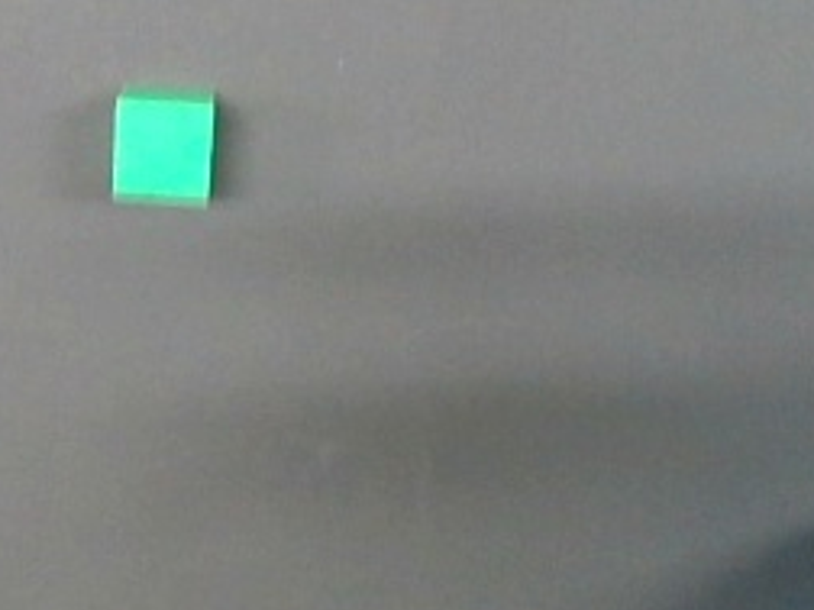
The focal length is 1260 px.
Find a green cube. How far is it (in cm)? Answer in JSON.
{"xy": [159, 127], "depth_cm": 46.6}
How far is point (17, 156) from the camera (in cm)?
48.6
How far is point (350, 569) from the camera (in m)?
0.530
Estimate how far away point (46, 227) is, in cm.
49.3
